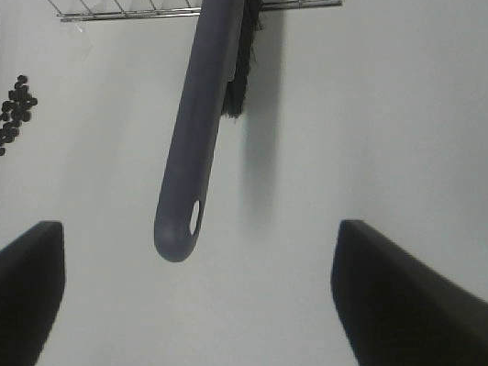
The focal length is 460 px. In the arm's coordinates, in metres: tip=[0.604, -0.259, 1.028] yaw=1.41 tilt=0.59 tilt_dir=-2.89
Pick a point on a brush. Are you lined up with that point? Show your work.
Brush: at (199, 113)
Going straight down, the gripper lands at: (278, 224)
Gap right in the picture ~ -0.042 m
Gap up in the picture ~ 0.076 m
Picture right, in the arm's axes = (cos(yaw), sin(yaw)) = (cos(1.41), sin(1.41)) = (0.160, 0.987)
Picture up, in the arm's axes = (-sin(yaw), cos(yaw)) = (-0.987, 0.160)
Move = gap right * picture right + gap up * picture up = -0.042 * (0.160, 0.987) + 0.076 * (-0.987, 0.160) = (-0.082, -0.029) m
Goal = tip + move = (0.604, -0.259) + (-0.082, -0.029) = (0.522, -0.288) m
Length of the move = sqrt((-0.082)**2 + (-0.029)**2) = 0.087 m
Lined up (within 0.02 m)? 0.087 >= 0.02, so no
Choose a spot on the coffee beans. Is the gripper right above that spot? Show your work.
Coffee beans: at (17, 113)
Going straight down, the gripper lands at: (278, 224)
Gap right in the picture ~ -0.274 m
Gap up in the picture ~ 0.116 m
Picture right, in the arm's axes = (cos(yaw), sin(yaw)) = (cos(1.41), sin(1.41)) = (0.160, 0.987)
Picture up, in the arm's axes = (-sin(yaw), cos(yaw)) = (-0.987, 0.160)
Move = gap right * picture right + gap up * picture up = -0.274 * (0.160, 0.987) + 0.116 * (-0.987, 0.160) = (-0.158, -0.252) m
Goal = tip + move = (0.604, -0.259) + (-0.158, -0.252) = (0.446, -0.511) m
Length of the move = sqrt((-0.158)**2 + (-0.252)**2) = 0.297 m
Lined up (within 0.02 m)? 0.297 >= 0.02, so no
